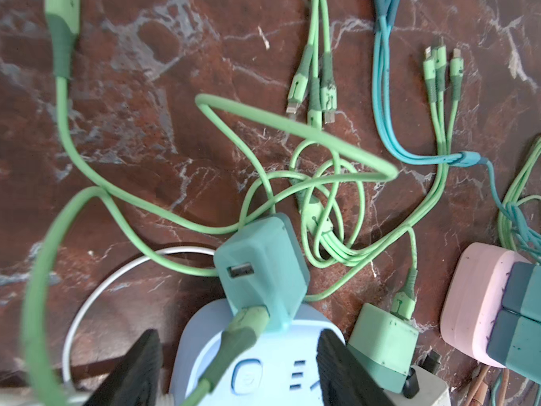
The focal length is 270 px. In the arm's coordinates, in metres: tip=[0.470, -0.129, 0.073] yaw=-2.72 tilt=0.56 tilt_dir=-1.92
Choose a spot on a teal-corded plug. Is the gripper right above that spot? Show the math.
Teal-corded plug: at (260, 266)
Going straight down, the gripper lands at: (192, 281)
Error right in the image ≈ 0.015 m
Error up in the image ≈ 0.022 m
Image right, in the arm's axes = (cos(yaw), sin(yaw)) = (cos(-2.72), sin(-2.72)) = (-0.912, -0.409)
Image up, in the arm's axes = (-sin(yaw), cos(yaw)) = (0.409, -0.912)
Move = error right · image right + error up · image up = 0.015 · (-0.912, -0.409) + 0.022 · (0.409, -0.912) = (-0.005, -0.026) m
Target = tip + move = (0.470, -0.129) + (-0.005, -0.026) = (0.465, -0.155) m
Length of the move = √((-0.005)² + (-0.026)²) = 0.026 m
Lined up (within 0.02 m)? 0.026 ≥ 0.02, so no
